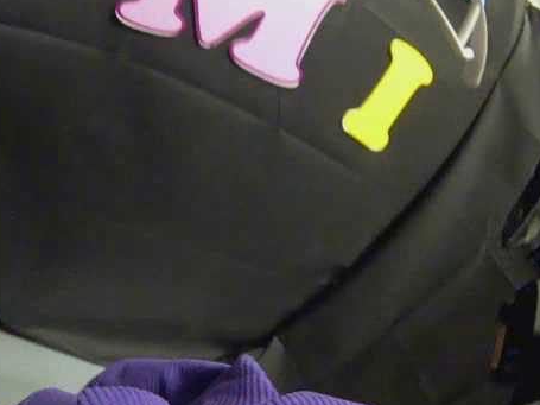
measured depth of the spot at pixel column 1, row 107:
49.4 cm
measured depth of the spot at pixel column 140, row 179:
66.0 cm
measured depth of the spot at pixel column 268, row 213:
79.2 cm
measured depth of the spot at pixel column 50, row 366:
80.4 cm
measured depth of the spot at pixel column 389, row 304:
85.0 cm
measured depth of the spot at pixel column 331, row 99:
71.4 cm
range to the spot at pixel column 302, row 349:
92.1 cm
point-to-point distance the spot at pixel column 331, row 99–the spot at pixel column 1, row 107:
59.3 cm
